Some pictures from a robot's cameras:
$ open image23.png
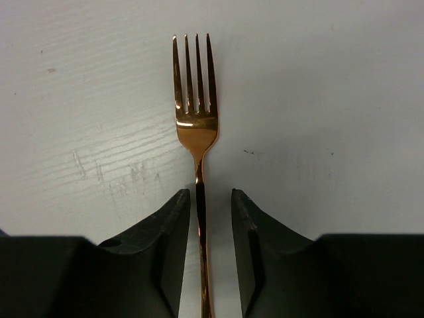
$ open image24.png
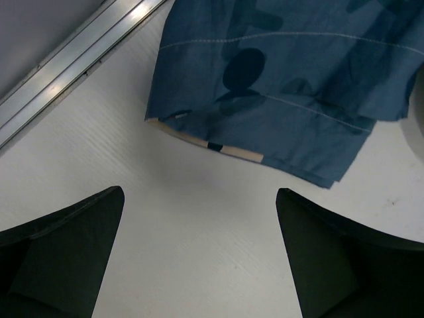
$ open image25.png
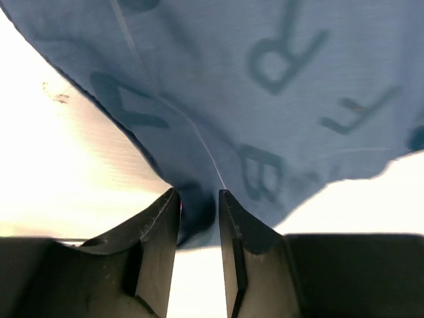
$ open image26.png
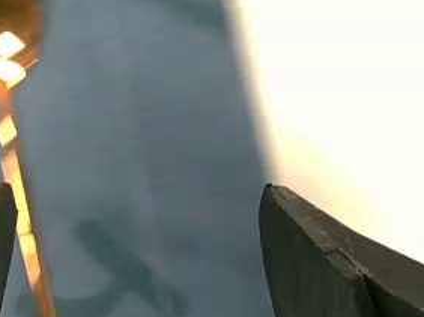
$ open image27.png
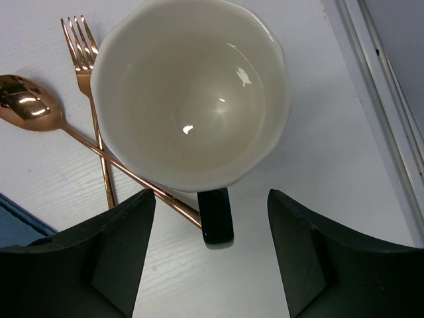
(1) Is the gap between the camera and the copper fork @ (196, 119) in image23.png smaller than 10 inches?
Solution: yes
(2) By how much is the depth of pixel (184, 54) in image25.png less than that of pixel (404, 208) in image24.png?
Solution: 4.6 inches
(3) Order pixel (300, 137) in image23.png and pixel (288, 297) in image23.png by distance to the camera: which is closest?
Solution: pixel (288, 297) in image23.png
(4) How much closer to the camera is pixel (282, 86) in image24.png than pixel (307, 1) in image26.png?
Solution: 1.5 inches
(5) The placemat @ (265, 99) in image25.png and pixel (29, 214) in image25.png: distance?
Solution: ~8.4 inches
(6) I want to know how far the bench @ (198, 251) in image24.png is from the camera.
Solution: ~10.1 inches
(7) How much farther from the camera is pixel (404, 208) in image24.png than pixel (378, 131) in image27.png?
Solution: 2.2 inches
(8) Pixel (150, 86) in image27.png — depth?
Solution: ~4.7 inches
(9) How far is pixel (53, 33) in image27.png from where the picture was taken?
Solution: ~8.4 inches
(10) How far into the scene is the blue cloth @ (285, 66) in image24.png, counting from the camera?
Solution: ~7.5 inches
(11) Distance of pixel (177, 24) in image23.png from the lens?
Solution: ~5.6 inches
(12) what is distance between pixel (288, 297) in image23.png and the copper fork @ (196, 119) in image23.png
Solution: ~4.3 inches
